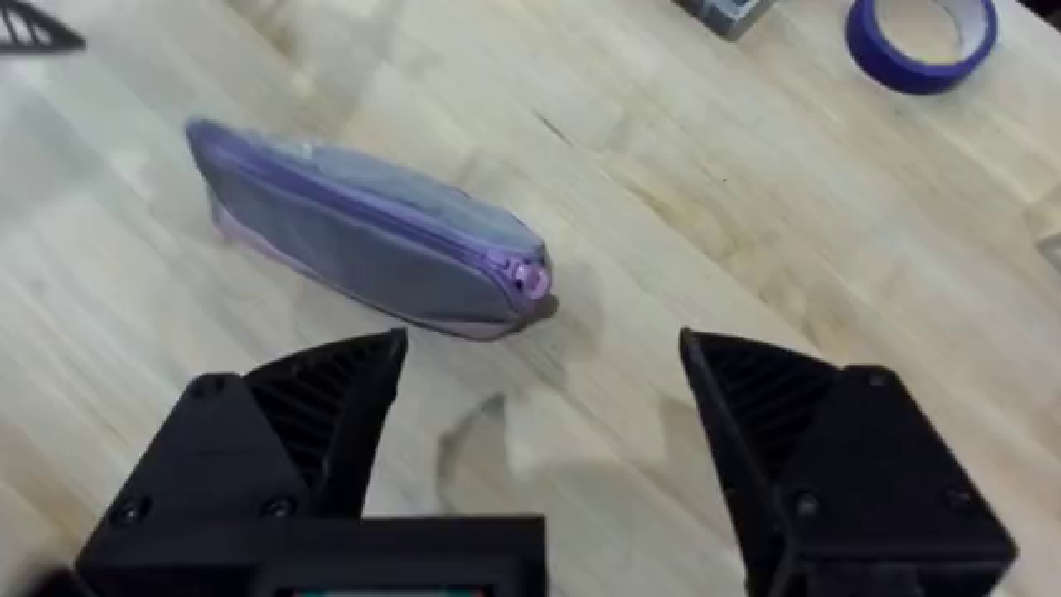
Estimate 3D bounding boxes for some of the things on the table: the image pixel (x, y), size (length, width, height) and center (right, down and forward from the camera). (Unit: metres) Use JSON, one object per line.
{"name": "purple pencil case", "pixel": [411, 246], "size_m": [0.226, 0.072, 0.099], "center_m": [-0.097, -0.040, 0.360]}

